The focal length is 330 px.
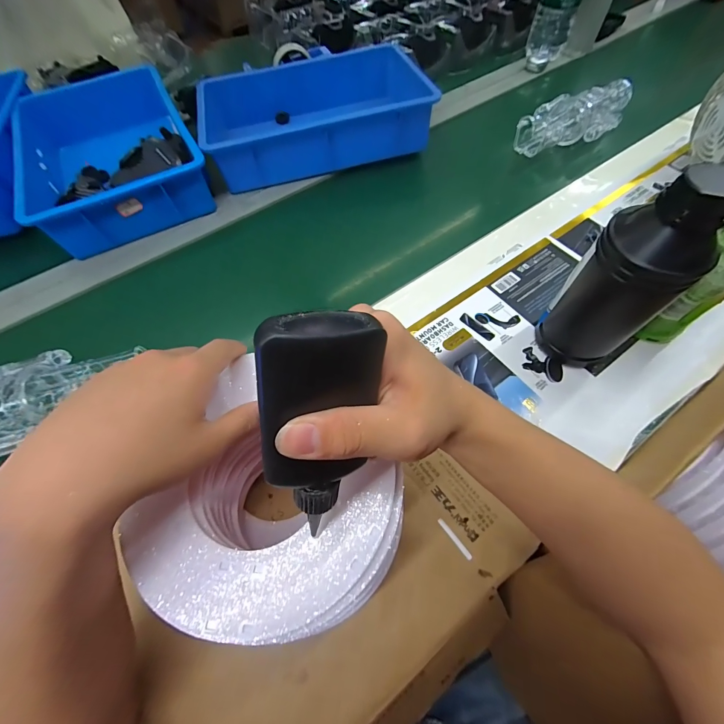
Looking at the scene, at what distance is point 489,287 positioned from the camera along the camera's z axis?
0.487 meters

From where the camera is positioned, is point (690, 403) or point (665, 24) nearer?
point (690, 403)

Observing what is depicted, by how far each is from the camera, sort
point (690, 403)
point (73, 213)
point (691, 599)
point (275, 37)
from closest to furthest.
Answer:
point (691, 599)
point (690, 403)
point (73, 213)
point (275, 37)

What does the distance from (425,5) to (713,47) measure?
0.933m

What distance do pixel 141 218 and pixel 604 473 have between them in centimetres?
69.5

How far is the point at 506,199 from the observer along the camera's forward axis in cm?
70.9

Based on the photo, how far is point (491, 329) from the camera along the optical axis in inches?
17.76

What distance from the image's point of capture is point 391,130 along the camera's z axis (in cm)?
58.0

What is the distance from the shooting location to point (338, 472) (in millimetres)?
178

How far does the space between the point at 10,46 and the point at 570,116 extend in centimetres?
122.5

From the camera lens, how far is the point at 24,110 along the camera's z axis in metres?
0.629

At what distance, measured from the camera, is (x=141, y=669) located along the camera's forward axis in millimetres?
296

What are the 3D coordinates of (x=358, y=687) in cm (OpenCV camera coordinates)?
(-0.3, 28.3, 29.0)

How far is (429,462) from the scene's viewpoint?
1.214ft

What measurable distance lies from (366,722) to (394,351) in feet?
1.071

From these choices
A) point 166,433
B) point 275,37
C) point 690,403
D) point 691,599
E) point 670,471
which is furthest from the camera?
point 275,37

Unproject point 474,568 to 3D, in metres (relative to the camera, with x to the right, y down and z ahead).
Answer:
(0.109, 0.201, 0.324)

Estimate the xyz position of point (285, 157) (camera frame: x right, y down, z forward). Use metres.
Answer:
(-0.133, -0.355, 0.580)

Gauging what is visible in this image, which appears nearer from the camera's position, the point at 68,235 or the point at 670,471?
the point at 670,471

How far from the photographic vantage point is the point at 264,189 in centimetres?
61.4

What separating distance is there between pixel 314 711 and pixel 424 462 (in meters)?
0.232

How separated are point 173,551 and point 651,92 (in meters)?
1.729

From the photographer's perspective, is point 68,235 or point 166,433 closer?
point 166,433
